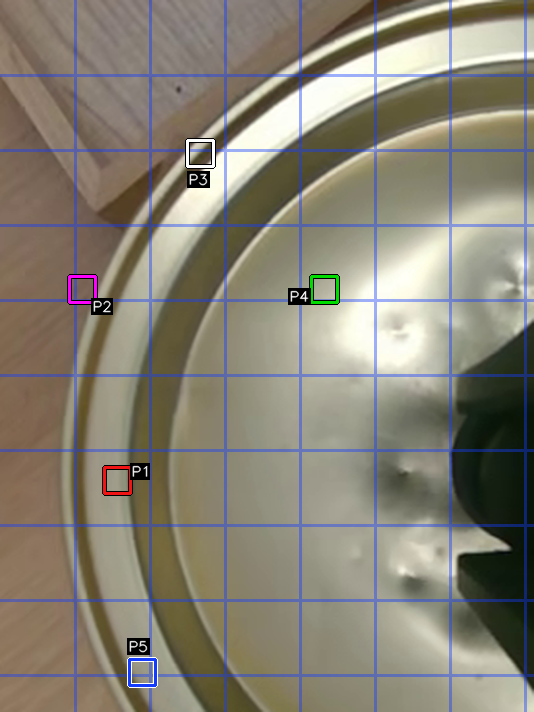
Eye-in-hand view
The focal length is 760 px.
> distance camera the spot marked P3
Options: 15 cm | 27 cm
15 cm
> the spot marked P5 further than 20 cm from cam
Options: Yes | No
No
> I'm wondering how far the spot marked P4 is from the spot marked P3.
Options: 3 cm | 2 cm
3 cm
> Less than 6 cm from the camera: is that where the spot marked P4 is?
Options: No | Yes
No
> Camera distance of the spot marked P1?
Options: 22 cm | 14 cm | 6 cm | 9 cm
14 cm
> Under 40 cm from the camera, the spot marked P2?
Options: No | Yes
Yes
